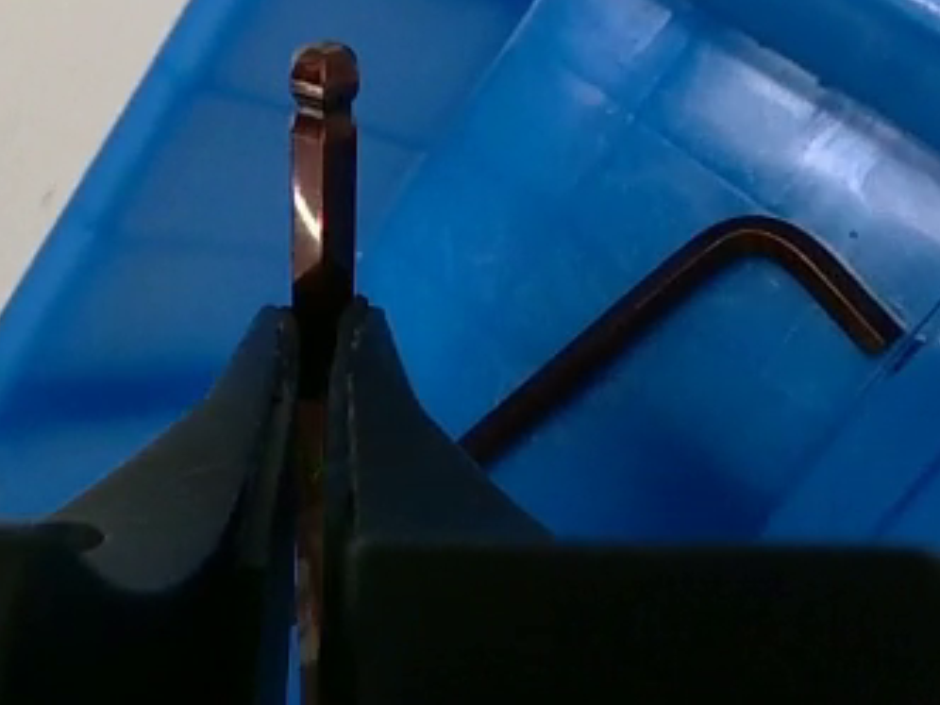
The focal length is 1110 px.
How far must the end effector move forward until its tips are level with the blue three-compartment tray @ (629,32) in centimeters? Round it. Leave out the unit.

13

How big is the sideways gap from the hand to the blue three-compartment tray, and which way in centimeters? Round it. Leave out the unit. Count left as positive.

-7

